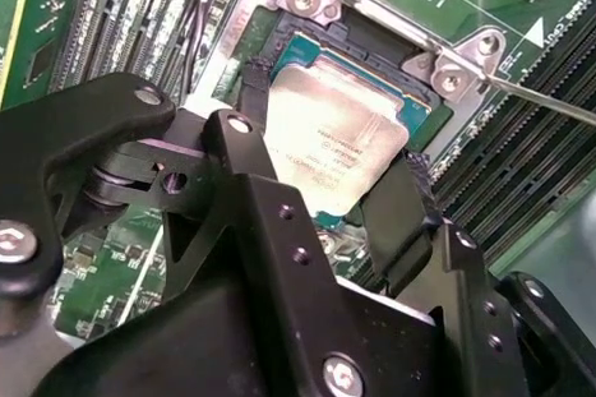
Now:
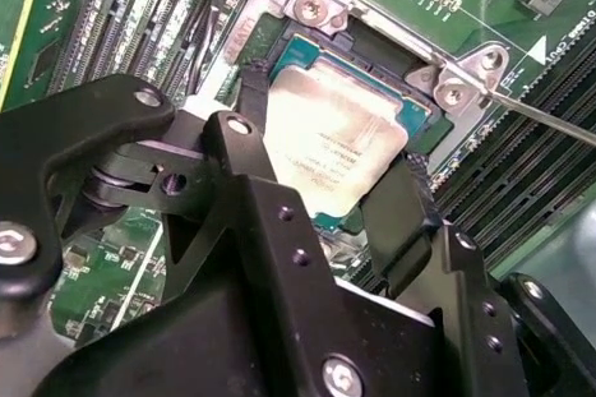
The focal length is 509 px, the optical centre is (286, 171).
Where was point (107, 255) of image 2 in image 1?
[114, 255]
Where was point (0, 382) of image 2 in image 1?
on the gripper
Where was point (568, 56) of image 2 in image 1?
[566, 38]
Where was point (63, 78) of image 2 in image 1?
[62, 78]
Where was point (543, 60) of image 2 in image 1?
[540, 43]
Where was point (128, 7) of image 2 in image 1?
[122, 4]
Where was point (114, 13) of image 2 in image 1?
[109, 11]
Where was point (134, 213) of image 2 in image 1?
[138, 212]
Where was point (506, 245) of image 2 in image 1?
[511, 233]
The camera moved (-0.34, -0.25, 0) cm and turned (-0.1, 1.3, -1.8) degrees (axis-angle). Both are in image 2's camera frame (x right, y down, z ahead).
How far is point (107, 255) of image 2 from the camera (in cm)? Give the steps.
Same point in image 1: (114, 255)
Lens distortion: small
With the camera's turn undone = (114, 255) rotated by (0.1, -1.3, 1.8) degrees = (99, 249)
Shift in x = 99 - 107 = -8 px, too small to triangulate
Depth by eye ≈ 19.0 cm
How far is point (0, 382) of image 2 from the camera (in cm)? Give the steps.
Same point in image 1: it moves with the camera, so can't triangulate
Depth by eye ≈ 5.7 cm
